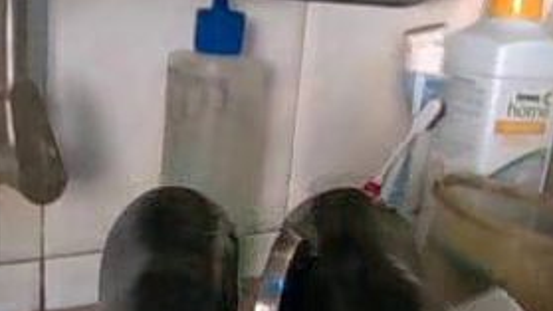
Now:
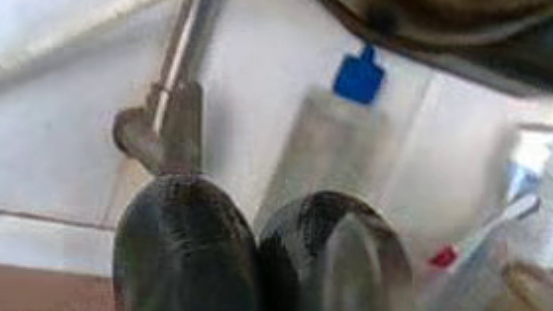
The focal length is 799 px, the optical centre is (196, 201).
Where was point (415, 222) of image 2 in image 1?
[332, 165]
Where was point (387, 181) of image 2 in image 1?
[294, 132]
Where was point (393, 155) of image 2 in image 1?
[291, 103]
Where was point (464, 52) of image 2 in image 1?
out of view
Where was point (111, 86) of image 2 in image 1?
out of view
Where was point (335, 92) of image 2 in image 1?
[198, 50]
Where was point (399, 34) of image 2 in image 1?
out of view
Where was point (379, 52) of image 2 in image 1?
out of view
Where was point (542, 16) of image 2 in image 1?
out of view
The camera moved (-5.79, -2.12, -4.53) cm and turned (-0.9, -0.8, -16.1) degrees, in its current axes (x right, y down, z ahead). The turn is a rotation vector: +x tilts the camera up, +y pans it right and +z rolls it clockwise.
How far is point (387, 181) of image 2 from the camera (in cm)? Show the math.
Match in image 1: (294, 132)
Lens distortion: small
Corrected for the turn = (294, 132) rotated by (0.9, 0.8, 16.1) degrees = (322, 151)
Disparity in x = 322 - 387 = -65 px
Pixels from centre = 322 - 196 = 126 px
Depth = (focal length * move right - pixels from centre * move ahead) / disparity = (799 * (-5.79) - 126 * (-4.53)) / (-65) = (-4626.21 - (-570.78)) / (-65) = -4055.43 / (-65) = 62.4 cm
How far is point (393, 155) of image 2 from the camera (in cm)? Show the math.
Match in image 1: (291, 103)
Lens distortion: small
Corrected for the turn = (291, 103) rotated by (0.9, 0.8, 16.1) degrees = (328, 122)
Disparity in x = 328 - 393 = -65 px
Pixels from centre = 328 - 196 = 132 px
Depth = (focal length * move right - pixels from centre * move ahead) / disparity = (799 * (-5.79) - 132 * (-4.53)) / (-65) = (-4626.21 - (-597.96)) / (-65) = -4028.25 / (-65) = 62.0 cm
